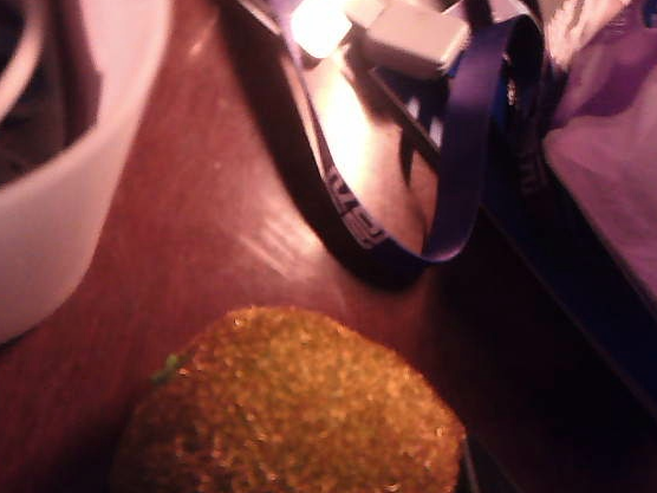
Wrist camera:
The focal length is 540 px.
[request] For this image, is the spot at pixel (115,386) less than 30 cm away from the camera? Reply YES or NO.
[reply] YES
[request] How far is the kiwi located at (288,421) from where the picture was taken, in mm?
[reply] Close to 77 mm.
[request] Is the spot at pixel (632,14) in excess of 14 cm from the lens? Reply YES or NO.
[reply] YES
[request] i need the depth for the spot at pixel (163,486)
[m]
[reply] Somewhere near 0.074 m.
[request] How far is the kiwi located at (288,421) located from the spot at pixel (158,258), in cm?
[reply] 7.4 cm or so.
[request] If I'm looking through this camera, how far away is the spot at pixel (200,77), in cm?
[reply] I'd estimate 15.6 cm.
